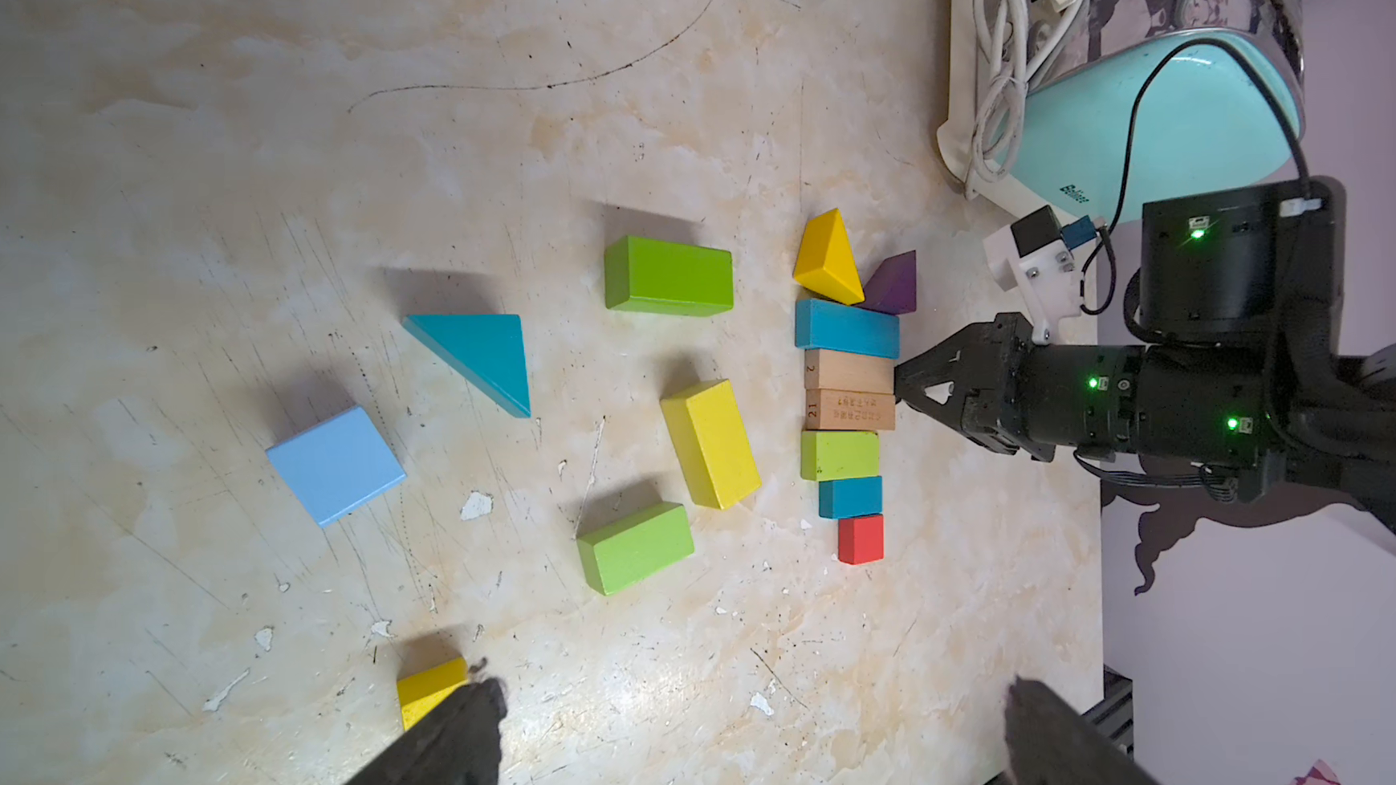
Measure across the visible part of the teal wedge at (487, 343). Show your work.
Physical size ≈ 2.9 cm
Edge pixels: (462, 375), (510, 315)
Size in pixels = sqrt((510 - 462)^2 + (375 - 315)^2) = 77 px
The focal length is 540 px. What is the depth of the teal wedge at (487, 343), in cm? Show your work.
Distance = focal length * physical size / size in pixels = 540 * 2.9 / 77 = 20.3 cm
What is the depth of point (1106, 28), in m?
0.35
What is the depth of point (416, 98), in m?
0.23
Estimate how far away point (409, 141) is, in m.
0.23
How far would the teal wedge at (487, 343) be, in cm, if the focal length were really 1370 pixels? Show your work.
Distance = focal length * physical size / size in pixels = 1370 * 2.9 / 77 = 51.6 cm
